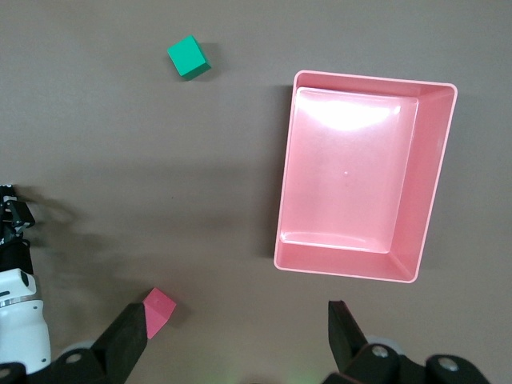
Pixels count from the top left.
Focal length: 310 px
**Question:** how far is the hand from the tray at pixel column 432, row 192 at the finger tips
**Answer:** Distance from the claw tips to the tray at pixel column 432, row 192 is estimated at 17.3 inches.

